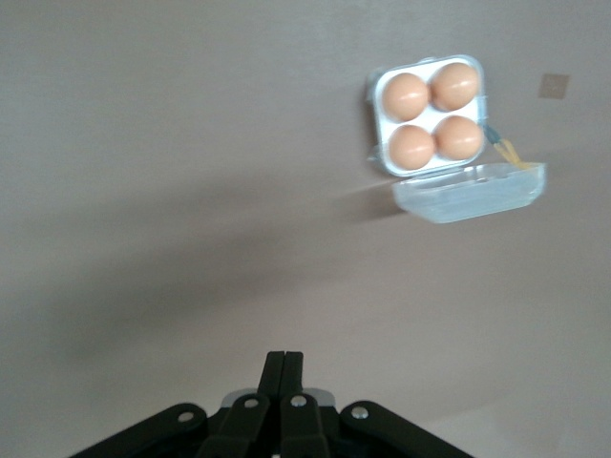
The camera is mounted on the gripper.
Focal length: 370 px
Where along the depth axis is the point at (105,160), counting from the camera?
36.1 centimetres.
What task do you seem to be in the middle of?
I seem to be working with an open egg carton, perhaps to handle the eggs or close the lid.
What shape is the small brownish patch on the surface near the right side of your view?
It is roughly square.
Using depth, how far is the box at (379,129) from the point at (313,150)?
7.0 centimetres.
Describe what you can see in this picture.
An open clear plastic carton holding four brown eggs sits on a plain grayish surface, with a black gripper at the bottom edge of the view.
